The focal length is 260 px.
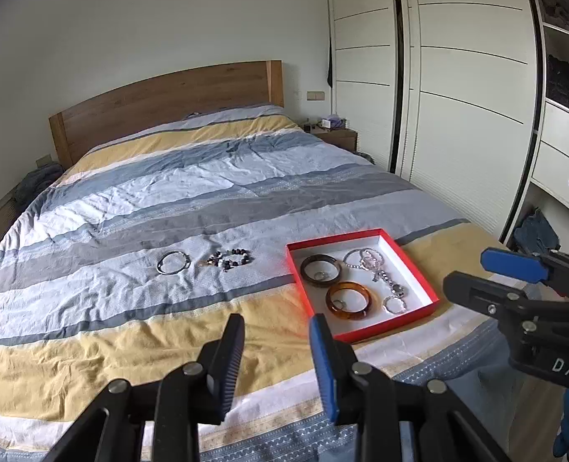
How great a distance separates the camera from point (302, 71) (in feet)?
6.125

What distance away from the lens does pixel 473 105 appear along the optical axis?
0.915 metres

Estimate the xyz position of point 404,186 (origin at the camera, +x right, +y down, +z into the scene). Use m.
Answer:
(0.393, -0.153, 0.764)

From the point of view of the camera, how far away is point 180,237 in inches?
21.83

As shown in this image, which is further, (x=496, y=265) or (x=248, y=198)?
(x=248, y=198)

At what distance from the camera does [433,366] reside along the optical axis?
264mm

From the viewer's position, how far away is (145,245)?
0.533 metres

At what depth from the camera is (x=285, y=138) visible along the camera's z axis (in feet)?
4.372

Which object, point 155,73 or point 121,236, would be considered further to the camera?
point 155,73

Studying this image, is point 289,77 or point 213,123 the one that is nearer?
point 213,123

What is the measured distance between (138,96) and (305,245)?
5.847ft

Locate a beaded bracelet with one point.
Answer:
[231,260]

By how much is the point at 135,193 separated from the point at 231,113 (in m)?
1.026

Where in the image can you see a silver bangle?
(172, 261)

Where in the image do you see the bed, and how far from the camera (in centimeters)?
[123,232], 59.8 centimeters

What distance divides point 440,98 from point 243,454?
1.634 m

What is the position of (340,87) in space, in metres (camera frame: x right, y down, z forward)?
(0.485, -1.245, 1.916)

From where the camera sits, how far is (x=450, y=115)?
1.083m

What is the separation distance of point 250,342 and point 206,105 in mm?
1819

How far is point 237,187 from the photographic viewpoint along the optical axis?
782mm
